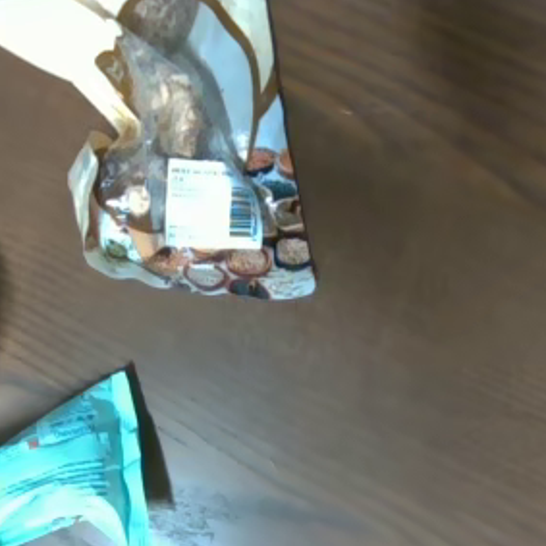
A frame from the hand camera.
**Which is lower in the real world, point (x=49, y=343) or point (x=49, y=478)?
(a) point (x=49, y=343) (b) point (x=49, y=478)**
(a)

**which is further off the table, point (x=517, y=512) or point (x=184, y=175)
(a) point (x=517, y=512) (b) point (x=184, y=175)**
(b)

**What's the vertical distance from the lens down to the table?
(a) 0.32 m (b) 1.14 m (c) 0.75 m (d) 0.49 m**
(a)

